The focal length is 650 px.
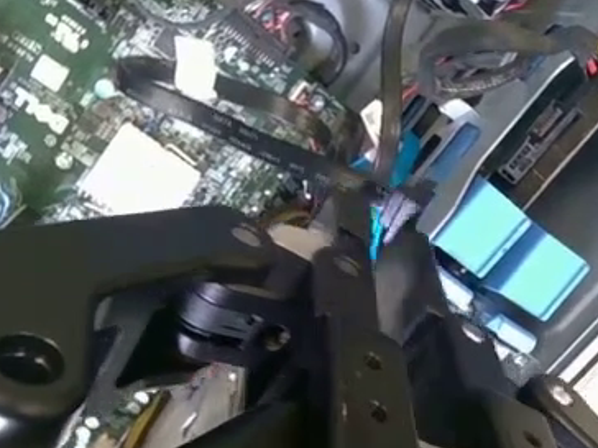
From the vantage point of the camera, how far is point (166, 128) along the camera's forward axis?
0.327m

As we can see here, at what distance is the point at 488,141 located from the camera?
0.715 feet

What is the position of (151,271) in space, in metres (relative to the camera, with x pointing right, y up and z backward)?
(-0.020, -0.007, -0.092)

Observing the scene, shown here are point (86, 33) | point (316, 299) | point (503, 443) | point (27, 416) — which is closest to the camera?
point (27, 416)

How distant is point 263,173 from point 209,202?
3.2 cm

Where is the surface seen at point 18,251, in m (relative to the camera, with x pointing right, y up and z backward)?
(-0.035, -0.004, -0.084)

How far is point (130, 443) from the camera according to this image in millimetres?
367

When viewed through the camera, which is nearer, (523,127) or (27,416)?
(27,416)

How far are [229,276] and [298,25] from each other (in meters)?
0.239

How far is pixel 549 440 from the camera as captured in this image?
0.292 ft

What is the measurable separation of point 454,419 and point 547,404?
2.0 centimetres

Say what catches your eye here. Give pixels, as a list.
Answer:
- black wire [386, 107]

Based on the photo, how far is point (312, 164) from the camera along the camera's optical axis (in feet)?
0.559

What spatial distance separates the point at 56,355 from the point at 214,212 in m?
0.047

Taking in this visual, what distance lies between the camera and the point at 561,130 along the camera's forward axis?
207 millimetres

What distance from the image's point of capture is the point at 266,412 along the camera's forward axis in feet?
0.274

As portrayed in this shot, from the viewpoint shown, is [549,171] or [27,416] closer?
[27,416]

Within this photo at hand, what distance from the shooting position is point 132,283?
0.089m
